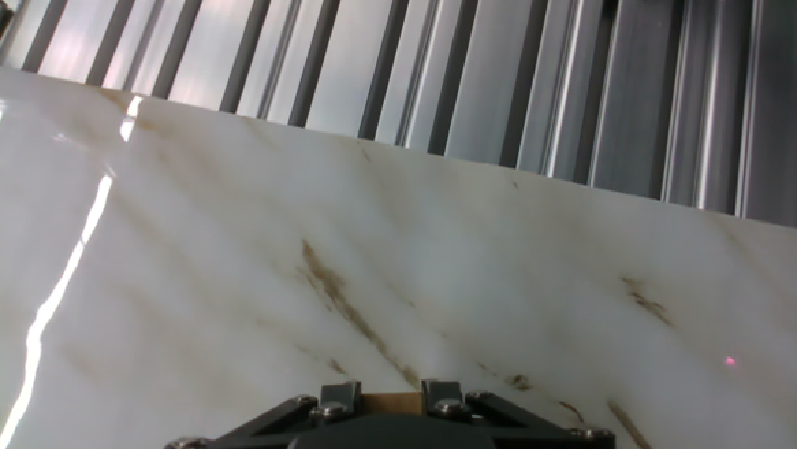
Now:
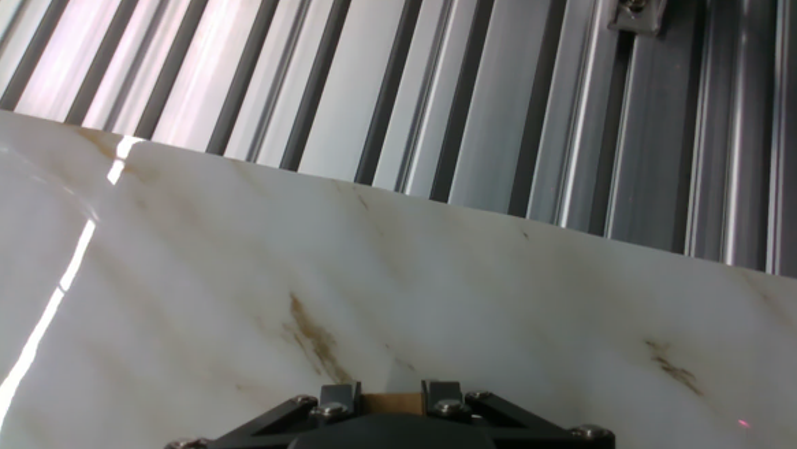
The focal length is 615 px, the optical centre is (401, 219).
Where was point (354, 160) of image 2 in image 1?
[358, 113]
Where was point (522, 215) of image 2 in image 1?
[514, 164]
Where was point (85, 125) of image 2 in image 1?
[105, 85]
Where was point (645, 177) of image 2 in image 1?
[627, 127]
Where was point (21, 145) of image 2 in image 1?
[46, 105]
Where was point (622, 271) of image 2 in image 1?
[604, 214]
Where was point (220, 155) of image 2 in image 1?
[232, 111]
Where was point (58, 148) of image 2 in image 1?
[78, 108]
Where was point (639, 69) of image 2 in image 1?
[623, 25]
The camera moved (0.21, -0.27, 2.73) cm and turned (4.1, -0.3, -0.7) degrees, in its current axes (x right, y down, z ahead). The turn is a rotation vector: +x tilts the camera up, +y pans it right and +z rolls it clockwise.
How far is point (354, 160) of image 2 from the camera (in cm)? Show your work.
In image 1: (358, 113)
Lens distortion: small
Corrected for the turn = (358, 113) rotated by (-4.1, 0.3, 0.7) degrees = (363, 157)
Disparity in x = 363 - 354 = 9 px, too small to triangulate
Estimated depth ≈ 31.4 cm
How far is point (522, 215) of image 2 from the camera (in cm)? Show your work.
In image 1: (514, 164)
Lens distortion: small
Corrected for the turn = (514, 164) rotated by (-4.1, 0.3, 0.7) degrees = (517, 210)
Disparity in x = 517 - 522 = -5 px, too small to triangulate
Estimated depth ≈ 30.2 cm
